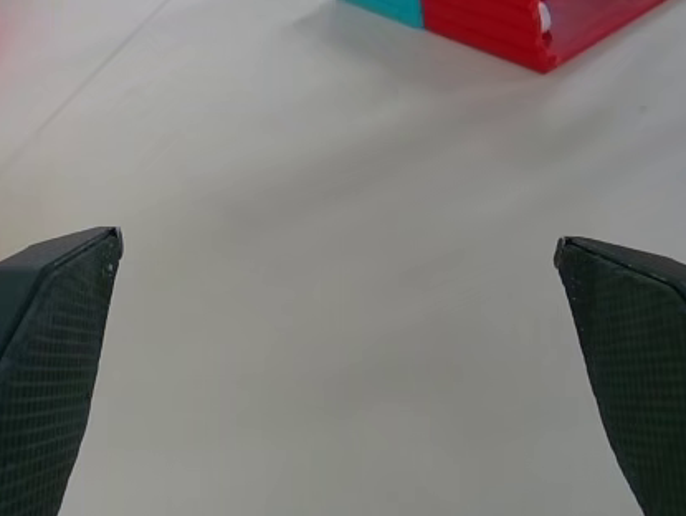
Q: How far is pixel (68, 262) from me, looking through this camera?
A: About 8.0 cm from the camera.
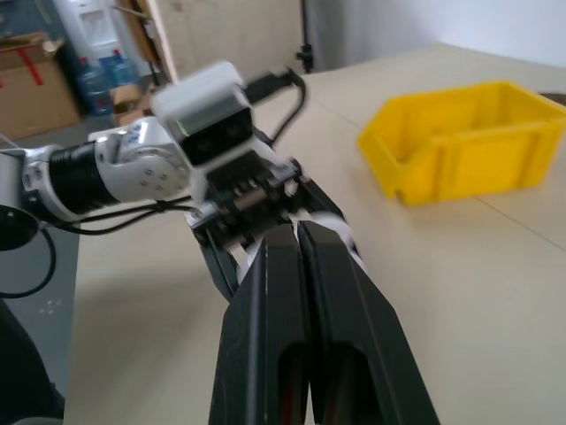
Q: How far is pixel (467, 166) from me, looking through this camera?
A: About 35.1 cm from the camera.
